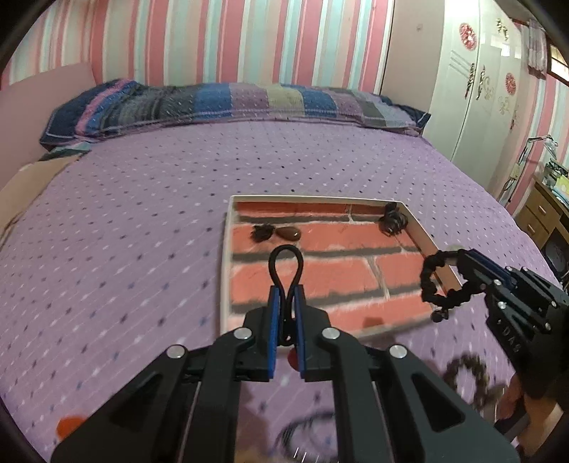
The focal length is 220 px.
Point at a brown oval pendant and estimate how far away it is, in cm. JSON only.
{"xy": [291, 233], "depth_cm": 33.0}
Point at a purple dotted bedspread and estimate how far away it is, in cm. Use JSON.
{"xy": [109, 267], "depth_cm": 24.8}
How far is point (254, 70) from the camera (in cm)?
119.8
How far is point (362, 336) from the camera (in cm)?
20.0
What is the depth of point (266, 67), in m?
1.197
